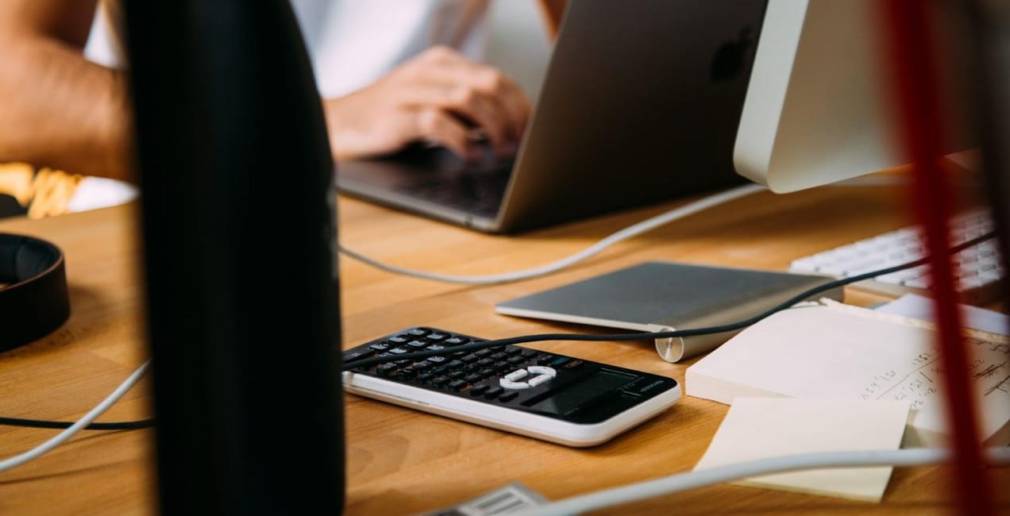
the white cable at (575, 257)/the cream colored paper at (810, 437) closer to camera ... cream colored paper
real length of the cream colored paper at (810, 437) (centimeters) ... 7.7
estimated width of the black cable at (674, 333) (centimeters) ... 0.3
